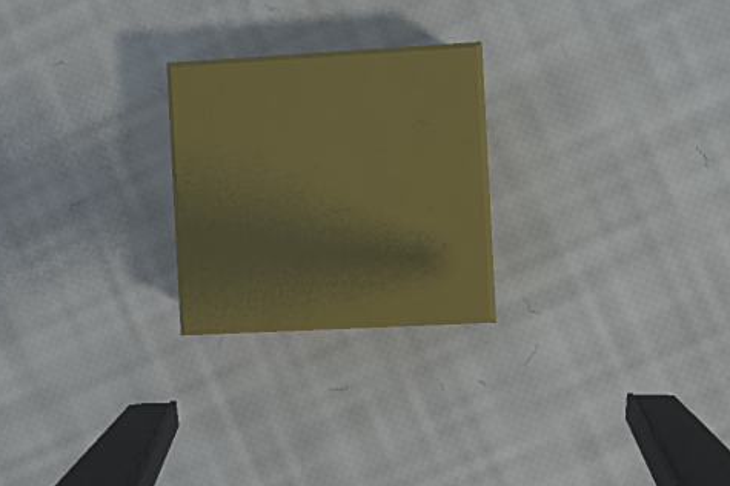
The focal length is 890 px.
Pixel (x=280, y=346): still ahead of the fingertips after they advance 18 cm in the direction they face?
(A) No
(B) Yes

A

Is the tool tip left of the block?
(A) No
(B) Yes

A

Along the approach direction, how far is the block past the fingertips?
(A) 1.3 cm
(B) 2.8 cm
(C) 6.1 cm
(D) 13.2 cm

C

How far do I shift left or right to line up with pixel (x=280, y=346)?
(A) 2.8 cm to the left
(B) 2.8 cm to the right

A

Give the up/down error between the gripper's forward axis and the block, measured in the wrist camera view.

1.4 cm up

